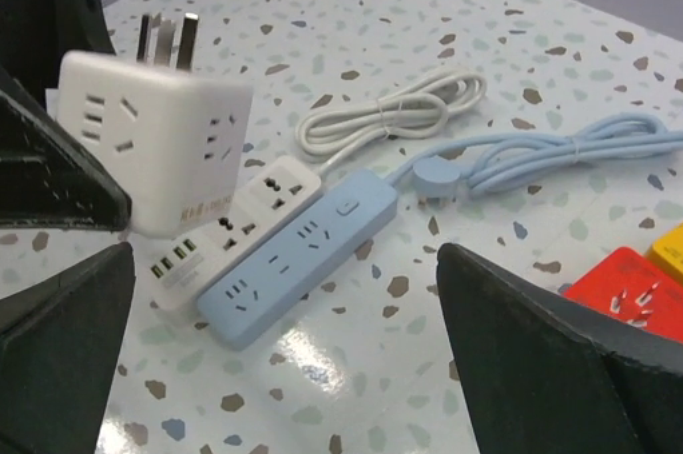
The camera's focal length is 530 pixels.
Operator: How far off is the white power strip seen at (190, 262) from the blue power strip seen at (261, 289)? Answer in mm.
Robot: Roughly 59 millimeters in a straight line.
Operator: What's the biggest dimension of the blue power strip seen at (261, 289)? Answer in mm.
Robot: About 174 millimeters.
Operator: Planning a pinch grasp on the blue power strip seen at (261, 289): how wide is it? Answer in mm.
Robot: Close to 48 millimeters.
